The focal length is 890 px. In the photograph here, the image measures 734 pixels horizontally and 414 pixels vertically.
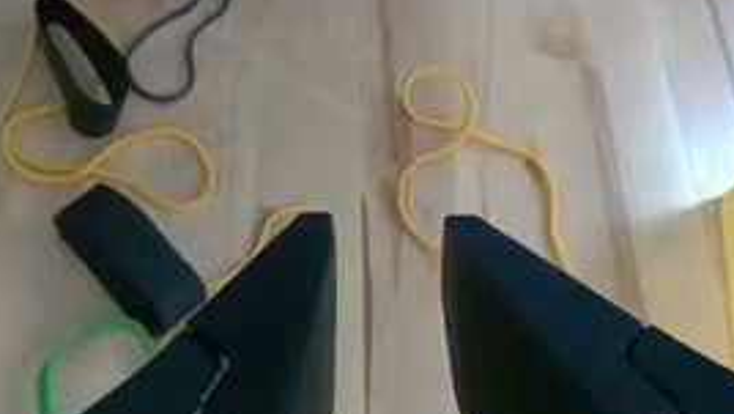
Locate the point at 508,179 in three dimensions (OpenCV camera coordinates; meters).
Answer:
(0.061, -0.013, 0.394)

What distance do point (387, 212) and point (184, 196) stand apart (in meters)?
0.083

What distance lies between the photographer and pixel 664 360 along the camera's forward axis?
0.072 meters

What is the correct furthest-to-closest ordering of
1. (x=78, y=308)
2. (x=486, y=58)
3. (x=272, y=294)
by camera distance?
(x=486, y=58), (x=78, y=308), (x=272, y=294)

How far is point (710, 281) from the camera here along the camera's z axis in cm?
41.7

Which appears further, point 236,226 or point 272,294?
point 236,226

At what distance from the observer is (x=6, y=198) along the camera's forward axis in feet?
0.981

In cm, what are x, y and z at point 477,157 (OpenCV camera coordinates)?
(4.8, -2.2, 39.2)

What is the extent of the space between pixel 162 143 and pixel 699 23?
1.066 ft

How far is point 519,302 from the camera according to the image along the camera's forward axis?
0.083 m

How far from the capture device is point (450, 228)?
0.348 feet

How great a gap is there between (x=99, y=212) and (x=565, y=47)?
0.257m

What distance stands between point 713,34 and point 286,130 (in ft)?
0.914

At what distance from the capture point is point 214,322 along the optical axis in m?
0.077

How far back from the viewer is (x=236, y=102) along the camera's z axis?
0.354 metres

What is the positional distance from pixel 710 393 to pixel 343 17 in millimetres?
346

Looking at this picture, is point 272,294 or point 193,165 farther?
point 193,165

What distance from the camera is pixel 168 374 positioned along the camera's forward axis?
0.069 m

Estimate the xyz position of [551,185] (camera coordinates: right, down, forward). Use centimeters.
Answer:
(8.2, -1.1, 40.2)

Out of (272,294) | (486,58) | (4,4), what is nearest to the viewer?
(272,294)

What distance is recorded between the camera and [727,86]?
1.597ft

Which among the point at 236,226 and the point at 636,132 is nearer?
the point at 236,226

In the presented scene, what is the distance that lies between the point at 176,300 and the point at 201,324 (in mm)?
220
